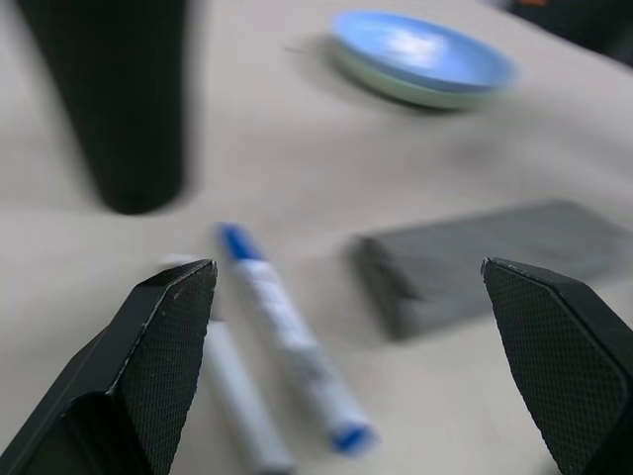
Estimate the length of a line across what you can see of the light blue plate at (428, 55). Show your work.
True size ≈ 18.1 cm
Edge pixels: (332, 28), (513, 79)
Apparent size = √((513 − 332)² + (79 − 28)²) = 188 px
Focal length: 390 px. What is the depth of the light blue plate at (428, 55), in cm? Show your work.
Depth = focal length × true size ÷ apparent size = 390 × 18.1 ÷ 188 = 37.5 cm
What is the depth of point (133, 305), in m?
0.070
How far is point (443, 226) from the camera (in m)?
0.203
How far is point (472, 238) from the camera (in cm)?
19.9
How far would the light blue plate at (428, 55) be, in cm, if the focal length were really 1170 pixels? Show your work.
Depth = focal length × true size ÷ apparent size = 1170 × 18.1 ÷ 188 = 112.6 cm
